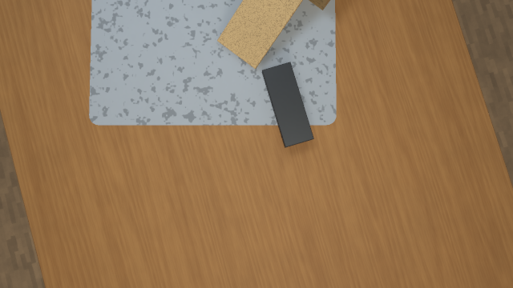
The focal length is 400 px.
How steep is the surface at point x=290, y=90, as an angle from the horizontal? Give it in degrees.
~0°

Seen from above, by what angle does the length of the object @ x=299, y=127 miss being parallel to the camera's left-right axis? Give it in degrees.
~73°

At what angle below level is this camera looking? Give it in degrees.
~87°

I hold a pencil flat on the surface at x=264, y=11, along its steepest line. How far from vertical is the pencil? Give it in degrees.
~72°

